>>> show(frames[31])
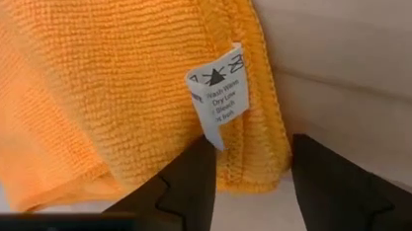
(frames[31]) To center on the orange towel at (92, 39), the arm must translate left.
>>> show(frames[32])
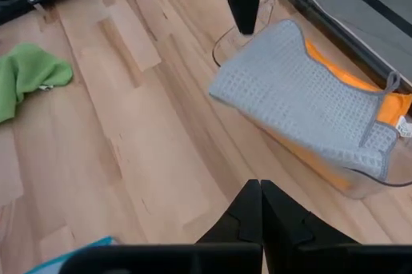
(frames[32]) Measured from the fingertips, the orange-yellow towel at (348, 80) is 32.4 cm away.
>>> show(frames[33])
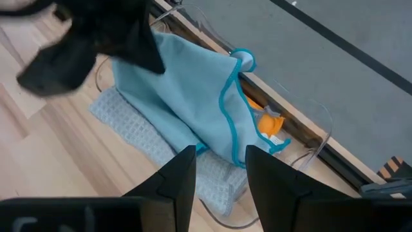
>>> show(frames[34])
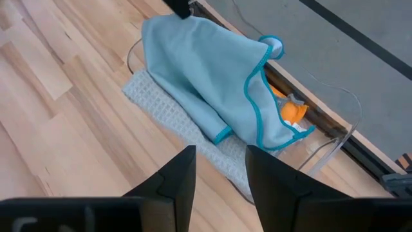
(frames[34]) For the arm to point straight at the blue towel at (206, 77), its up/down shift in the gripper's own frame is 0.8 cm up.
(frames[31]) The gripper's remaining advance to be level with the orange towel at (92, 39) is 1.3 cm.
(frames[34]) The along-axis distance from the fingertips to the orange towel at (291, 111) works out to 19.8 cm.
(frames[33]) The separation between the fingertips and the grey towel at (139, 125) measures 15.5 cm.
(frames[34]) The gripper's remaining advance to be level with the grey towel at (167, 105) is 13.8 cm.
